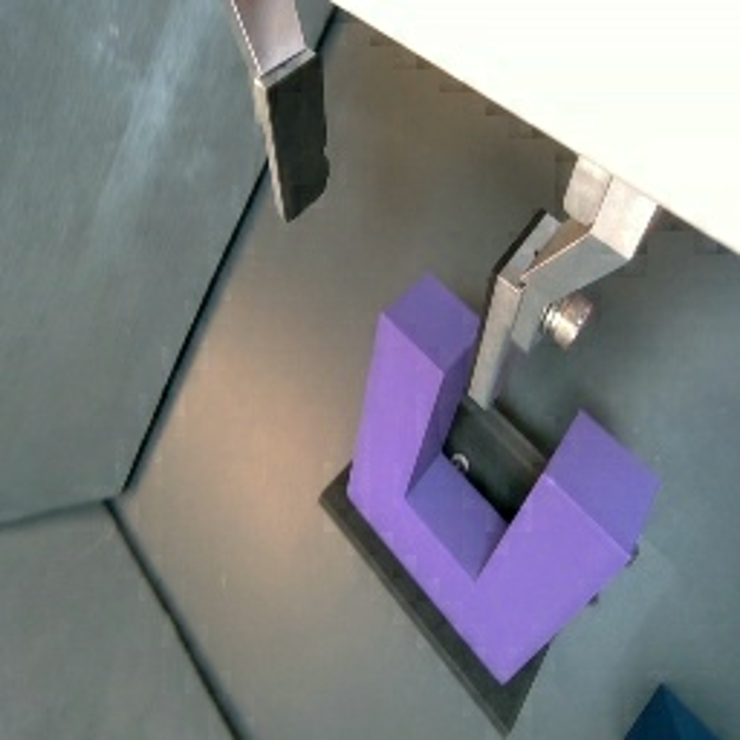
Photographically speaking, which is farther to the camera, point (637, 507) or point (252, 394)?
point (252, 394)

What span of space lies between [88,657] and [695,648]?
1.165ft

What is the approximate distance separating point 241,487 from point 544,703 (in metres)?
0.20

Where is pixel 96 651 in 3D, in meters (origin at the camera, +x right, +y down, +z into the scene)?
(-0.182, 0.146, 0.307)

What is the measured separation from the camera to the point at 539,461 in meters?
0.18

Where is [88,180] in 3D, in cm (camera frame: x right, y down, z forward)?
(-17.5, -9.1, 28.6)

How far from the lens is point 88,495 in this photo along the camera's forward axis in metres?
0.34

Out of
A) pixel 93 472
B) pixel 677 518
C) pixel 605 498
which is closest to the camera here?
pixel 605 498

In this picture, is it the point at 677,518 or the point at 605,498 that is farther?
the point at 677,518

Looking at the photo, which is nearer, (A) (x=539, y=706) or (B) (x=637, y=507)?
(B) (x=637, y=507)

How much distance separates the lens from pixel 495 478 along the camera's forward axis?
0.23 m

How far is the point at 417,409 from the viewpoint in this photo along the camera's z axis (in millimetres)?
173

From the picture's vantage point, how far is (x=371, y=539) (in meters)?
0.23

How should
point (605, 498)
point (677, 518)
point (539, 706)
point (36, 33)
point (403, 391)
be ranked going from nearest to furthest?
point (605, 498) → point (403, 391) → point (677, 518) → point (539, 706) → point (36, 33)

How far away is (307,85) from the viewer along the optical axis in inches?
5.24

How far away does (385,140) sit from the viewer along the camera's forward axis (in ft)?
0.90

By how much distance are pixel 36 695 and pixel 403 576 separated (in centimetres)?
25.6

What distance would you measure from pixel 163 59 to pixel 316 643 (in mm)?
287

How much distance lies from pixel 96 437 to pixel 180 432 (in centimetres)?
6.2

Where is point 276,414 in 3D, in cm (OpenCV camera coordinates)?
(-5.7, 2.3, 29.9)

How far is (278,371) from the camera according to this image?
29.9 cm

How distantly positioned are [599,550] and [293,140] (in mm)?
134

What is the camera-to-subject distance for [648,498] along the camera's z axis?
5.63 inches
